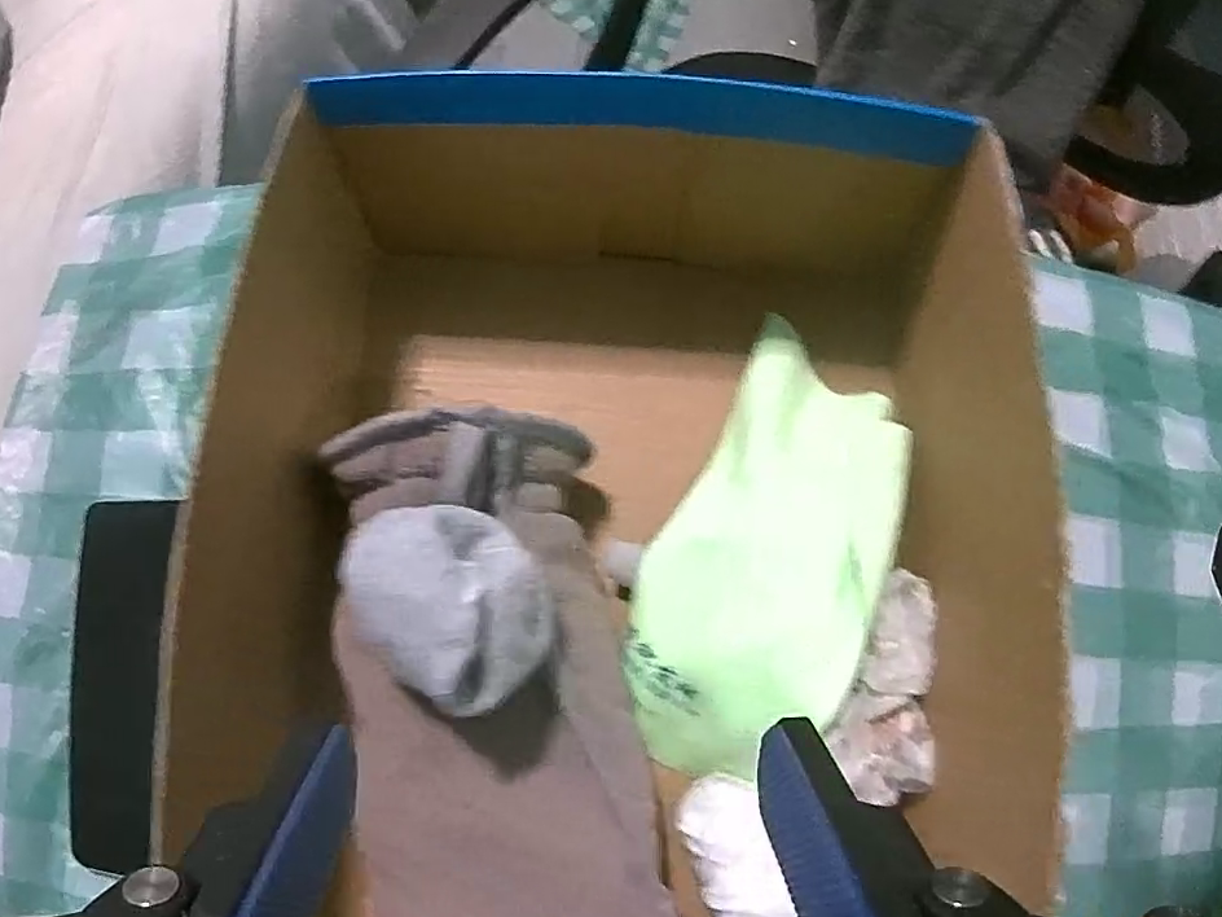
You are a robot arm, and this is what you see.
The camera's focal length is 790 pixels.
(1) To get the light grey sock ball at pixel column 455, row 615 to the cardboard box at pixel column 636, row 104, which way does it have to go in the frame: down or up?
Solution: up
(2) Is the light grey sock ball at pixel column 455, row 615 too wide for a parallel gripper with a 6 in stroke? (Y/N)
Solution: N.
